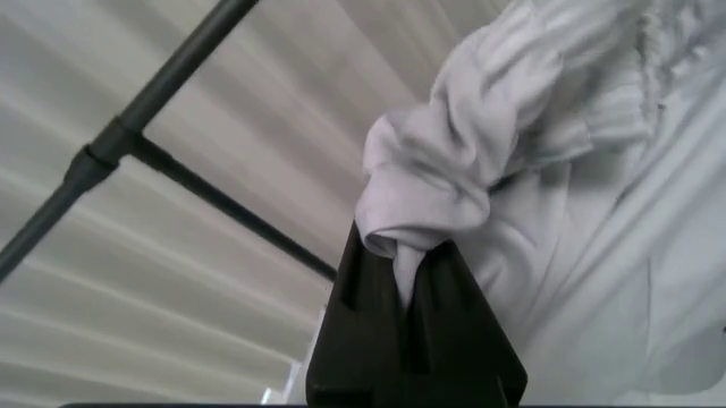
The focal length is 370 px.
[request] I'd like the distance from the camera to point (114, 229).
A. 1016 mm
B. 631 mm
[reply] A
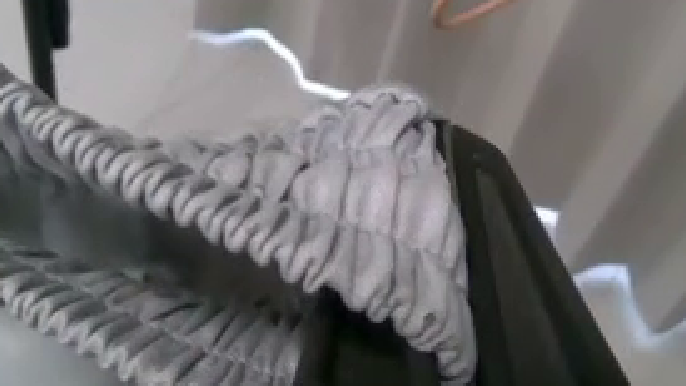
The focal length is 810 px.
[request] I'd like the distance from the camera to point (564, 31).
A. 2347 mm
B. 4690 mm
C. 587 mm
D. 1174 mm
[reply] D
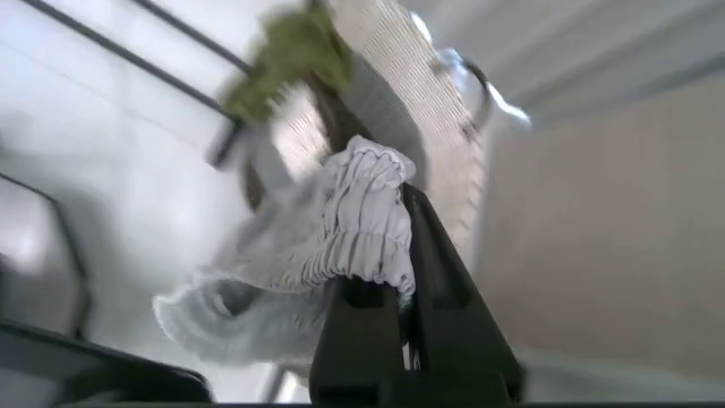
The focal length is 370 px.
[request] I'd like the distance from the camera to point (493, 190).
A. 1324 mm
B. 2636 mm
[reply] A
